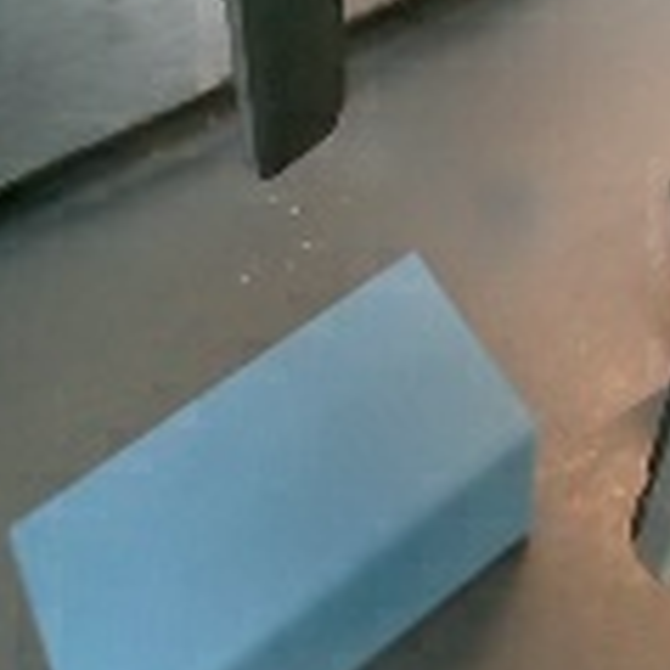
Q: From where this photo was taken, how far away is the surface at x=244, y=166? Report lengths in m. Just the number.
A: 0.281
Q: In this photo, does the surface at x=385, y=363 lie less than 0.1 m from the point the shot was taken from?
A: no
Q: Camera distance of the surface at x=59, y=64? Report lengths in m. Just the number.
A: 0.279
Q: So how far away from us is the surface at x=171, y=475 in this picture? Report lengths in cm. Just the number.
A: 18.5
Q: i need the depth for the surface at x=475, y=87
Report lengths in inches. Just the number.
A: 11.2
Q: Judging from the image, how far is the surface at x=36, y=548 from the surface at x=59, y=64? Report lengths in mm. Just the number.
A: 137
